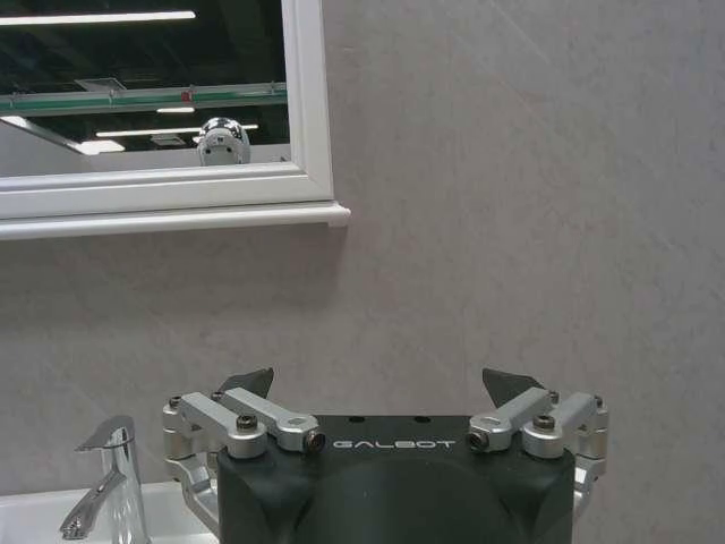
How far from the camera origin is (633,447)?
0.648 metres

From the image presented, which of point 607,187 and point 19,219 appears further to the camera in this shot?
point 607,187

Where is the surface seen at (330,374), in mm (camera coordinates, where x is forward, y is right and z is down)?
(628, -39, 144)

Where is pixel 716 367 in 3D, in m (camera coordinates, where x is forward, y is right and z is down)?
(0.630, 0.518, 0.137)

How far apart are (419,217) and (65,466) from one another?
612mm

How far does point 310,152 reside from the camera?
0.479 meters

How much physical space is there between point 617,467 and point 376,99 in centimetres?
63.9

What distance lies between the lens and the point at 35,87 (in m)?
0.564

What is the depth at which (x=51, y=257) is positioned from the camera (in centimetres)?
59.3

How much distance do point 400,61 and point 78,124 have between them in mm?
422

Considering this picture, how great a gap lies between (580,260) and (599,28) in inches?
11.90

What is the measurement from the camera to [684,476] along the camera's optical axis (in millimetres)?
653

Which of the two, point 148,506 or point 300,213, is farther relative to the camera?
point 148,506

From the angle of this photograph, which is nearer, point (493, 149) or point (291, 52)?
point (291, 52)

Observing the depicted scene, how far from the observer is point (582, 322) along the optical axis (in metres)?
0.622

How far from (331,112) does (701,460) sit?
2.417ft

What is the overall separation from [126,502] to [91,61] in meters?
0.568

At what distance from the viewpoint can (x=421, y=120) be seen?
0.585 m

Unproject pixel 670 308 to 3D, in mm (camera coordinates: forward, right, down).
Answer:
(619, 443, 51)

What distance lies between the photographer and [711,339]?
0.624 metres

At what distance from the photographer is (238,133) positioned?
547mm
